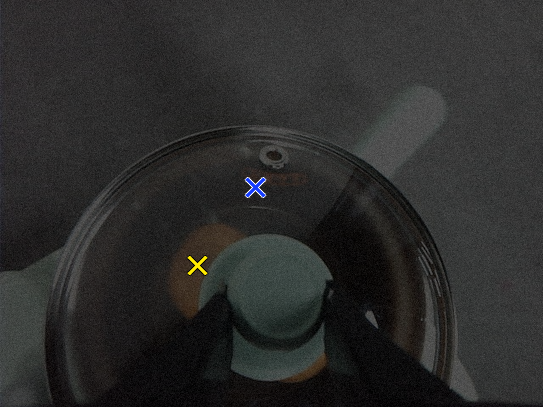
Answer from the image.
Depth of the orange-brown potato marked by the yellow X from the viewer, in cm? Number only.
18.1
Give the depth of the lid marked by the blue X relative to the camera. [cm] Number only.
18.3
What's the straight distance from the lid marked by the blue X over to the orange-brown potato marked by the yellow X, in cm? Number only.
4.6
